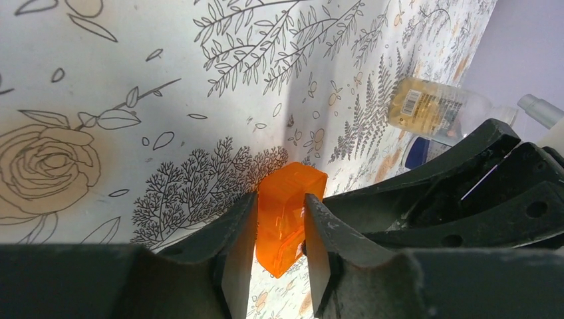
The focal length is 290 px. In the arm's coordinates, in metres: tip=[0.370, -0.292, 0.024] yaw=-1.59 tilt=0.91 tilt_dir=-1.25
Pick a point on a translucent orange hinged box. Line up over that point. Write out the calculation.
Translucent orange hinged box: at (296, 179)
Where the gripper would land: (279, 198)
Offset right in the image ≈ 0.010 m
Offset up in the image ≈ 0.008 m
Image right, in the arm's axes = (cos(yaw), sin(yaw)) = (cos(-1.59), sin(-1.59)) = (-0.019, -1.000)
Image up, in the arm's axes = (-sin(yaw), cos(yaw)) = (1.000, -0.019)
Move = offset right × image right + offset up × image up = 0.010 × (-0.019, -1.000) + 0.008 × (1.000, -0.019) = (0.008, -0.010) m
Goal = tip + move = (0.370, -0.292) + (0.008, -0.010) = (0.378, -0.302) m
Distance to move = √(0.008² + (-0.010)²) = 0.013 m
Lined up to begin with (within 0.02 m)? 0.013 < 0.02, so yes
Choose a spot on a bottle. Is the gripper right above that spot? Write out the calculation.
Bottle: at (439, 111)
Where the gripper would land: (279, 198)
Offset right in the image ≈ 0.178 m
Offset up in the image ≈ -0.003 m
Image right, in the arm's axes = (cos(yaw), sin(yaw)) = (cos(-1.59), sin(-1.59)) = (-0.019, -1.000)
Image up, in the arm's axes = (-sin(yaw), cos(yaw)) = (1.000, -0.019)
Move = offset right × image right + offset up × image up = 0.178 × (-0.019, -1.000) + (-0.003) × (1.000, -0.019) = (-0.006, -0.178) m
Goal = tip + move = (0.370, -0.292) + (-0.006, -0.178) = (0.364, -0.470) m
Distance to move = √((-0.006)² + (-0.178)²) = 0.178 m
Lined up (within 0.02 m)? 0.178 ≥ 0.02, so no
